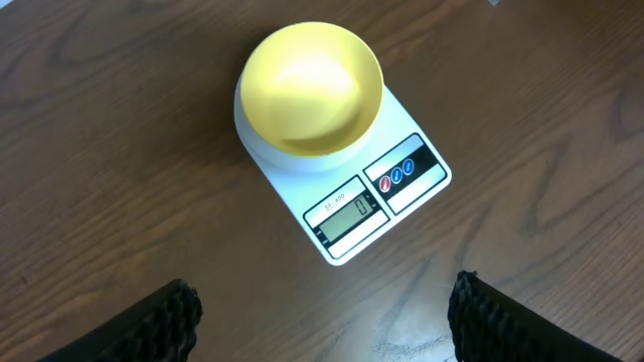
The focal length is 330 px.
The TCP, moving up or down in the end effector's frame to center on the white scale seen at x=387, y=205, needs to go 0.09 metres down.
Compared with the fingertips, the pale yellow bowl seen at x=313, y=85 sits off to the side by 0.01 metres left.
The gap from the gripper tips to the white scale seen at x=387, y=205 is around 0.23 metres.
